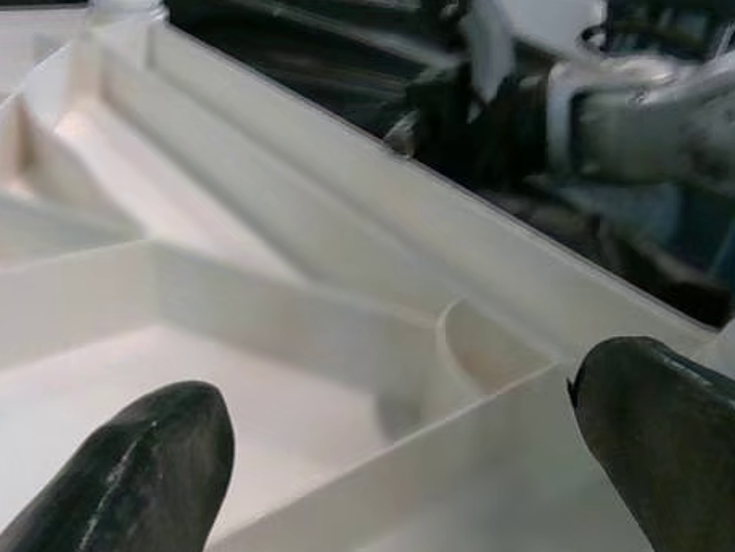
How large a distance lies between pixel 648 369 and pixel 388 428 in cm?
10.6

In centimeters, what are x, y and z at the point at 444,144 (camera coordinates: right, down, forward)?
(4.3, -7.3, 37.0)

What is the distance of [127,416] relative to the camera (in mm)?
79

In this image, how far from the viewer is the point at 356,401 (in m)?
0.19

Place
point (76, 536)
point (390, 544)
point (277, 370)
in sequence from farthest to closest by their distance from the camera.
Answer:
point (277, 370)
point (390, 544)
point (76, 536)

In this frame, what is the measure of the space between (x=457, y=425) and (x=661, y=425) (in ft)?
0.24

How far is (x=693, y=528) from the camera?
0.253ft

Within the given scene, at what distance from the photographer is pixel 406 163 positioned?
246 mm

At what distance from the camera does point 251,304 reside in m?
0.21

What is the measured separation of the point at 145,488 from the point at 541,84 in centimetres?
32.1

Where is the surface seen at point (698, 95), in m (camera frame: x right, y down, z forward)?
(0.155, -0.084, 0.313)

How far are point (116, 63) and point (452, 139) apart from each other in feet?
0.64

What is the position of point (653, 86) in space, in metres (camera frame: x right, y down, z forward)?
(0.141, -0.093, 0.330)

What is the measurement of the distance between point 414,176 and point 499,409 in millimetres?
108

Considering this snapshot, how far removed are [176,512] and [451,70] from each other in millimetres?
327

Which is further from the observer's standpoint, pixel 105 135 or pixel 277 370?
pixel 105 135

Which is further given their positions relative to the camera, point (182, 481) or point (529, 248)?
point (529, 248)

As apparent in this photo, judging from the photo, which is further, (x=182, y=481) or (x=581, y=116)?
(x=581, y=116)

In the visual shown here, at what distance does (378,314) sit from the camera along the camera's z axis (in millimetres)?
191

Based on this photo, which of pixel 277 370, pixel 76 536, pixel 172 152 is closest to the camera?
pixel 76 536

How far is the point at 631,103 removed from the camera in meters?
0.33

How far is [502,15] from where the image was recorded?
0.34 m

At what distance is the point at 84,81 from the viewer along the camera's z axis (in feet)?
1.24
